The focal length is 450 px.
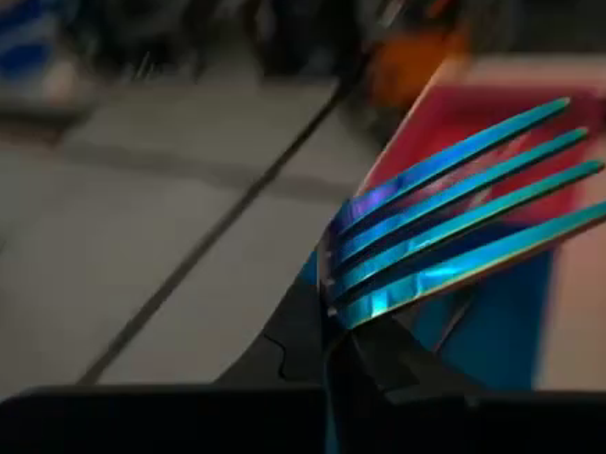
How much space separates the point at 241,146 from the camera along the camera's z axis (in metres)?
2.448

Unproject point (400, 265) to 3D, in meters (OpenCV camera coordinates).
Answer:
(0.019, 0.007, 0.087)

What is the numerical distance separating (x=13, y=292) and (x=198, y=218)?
0.849 meters

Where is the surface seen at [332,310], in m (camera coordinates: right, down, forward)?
(0.006, 0.016, 0.088)

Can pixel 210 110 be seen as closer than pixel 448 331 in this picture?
No

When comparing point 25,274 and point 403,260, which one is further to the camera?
point 25,274

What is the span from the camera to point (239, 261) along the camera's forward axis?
1.767 metres

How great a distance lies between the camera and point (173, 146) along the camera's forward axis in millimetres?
2615

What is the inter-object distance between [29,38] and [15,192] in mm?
1967

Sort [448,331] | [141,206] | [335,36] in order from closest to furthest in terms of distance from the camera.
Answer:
1. [448,331]
2. [141,206]
3. [335,36]

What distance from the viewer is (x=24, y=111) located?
142.00 inches

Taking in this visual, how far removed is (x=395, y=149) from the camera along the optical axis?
0.496m

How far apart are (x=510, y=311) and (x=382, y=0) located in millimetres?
2080

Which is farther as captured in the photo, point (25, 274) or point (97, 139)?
point (97, 139)

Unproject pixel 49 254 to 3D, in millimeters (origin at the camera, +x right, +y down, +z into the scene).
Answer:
(-1182, 130, 2049)

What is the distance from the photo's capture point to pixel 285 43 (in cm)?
281.5

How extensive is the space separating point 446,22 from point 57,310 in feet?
6.709

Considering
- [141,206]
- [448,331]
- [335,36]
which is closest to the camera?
[448,331]

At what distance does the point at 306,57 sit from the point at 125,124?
1.288m

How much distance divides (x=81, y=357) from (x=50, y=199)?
1.243 meters

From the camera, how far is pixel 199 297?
1657mm

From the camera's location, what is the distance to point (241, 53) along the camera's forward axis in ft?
11.565

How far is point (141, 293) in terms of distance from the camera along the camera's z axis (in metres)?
1.735
